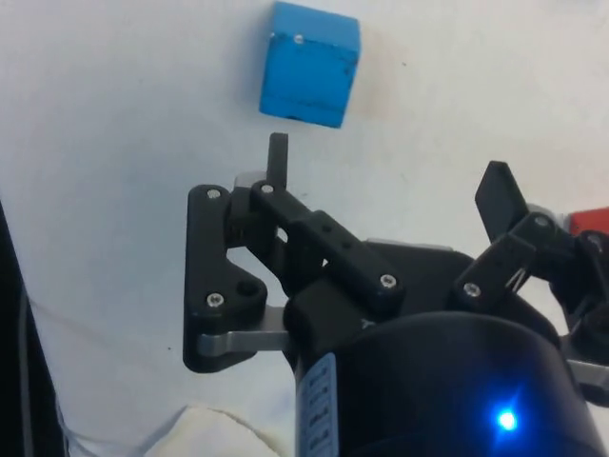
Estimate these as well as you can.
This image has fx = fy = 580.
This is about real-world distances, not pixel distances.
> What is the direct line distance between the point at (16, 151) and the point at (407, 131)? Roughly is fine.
28 cm
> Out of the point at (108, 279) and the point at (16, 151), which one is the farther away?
The point at (108, 279)
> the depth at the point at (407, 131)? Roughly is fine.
40 cm
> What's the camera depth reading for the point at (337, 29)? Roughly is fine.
33 cm
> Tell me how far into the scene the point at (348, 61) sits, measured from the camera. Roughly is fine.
32 cm
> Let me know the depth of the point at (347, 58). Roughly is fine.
32 cm
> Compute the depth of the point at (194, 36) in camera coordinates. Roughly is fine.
36 cm
